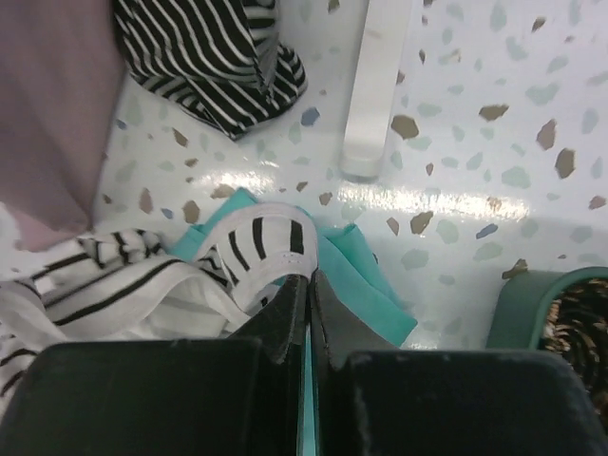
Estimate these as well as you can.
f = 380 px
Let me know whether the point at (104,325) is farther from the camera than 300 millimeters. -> No.
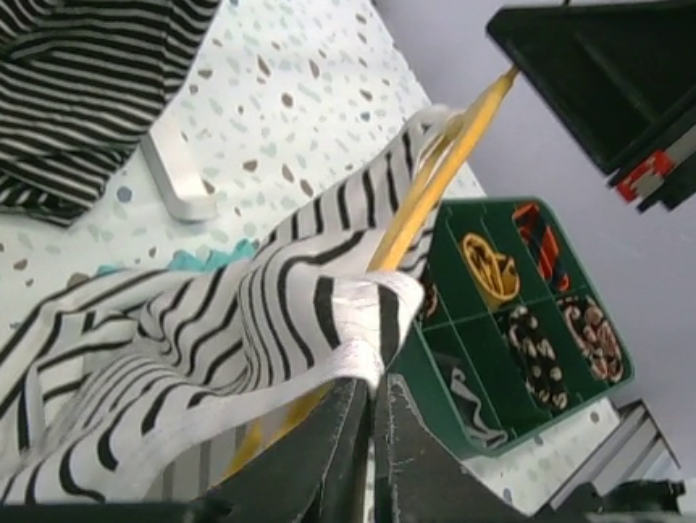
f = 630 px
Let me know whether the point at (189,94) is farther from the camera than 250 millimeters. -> Yes.
